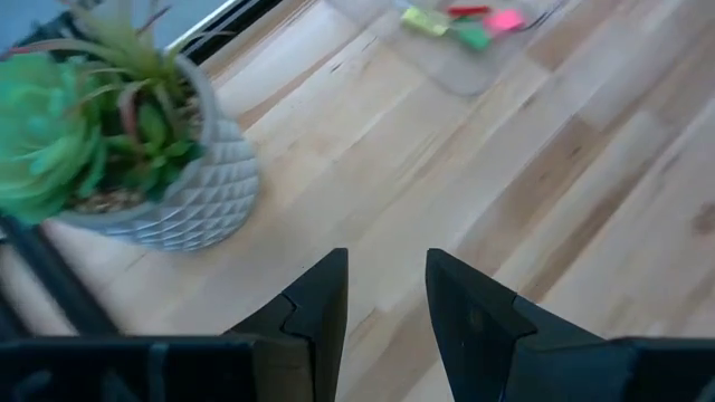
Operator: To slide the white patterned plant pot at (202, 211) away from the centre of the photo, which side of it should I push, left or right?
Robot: Right.
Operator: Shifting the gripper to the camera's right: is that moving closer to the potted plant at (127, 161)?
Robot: No.
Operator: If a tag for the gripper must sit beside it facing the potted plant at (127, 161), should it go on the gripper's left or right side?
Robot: Left.
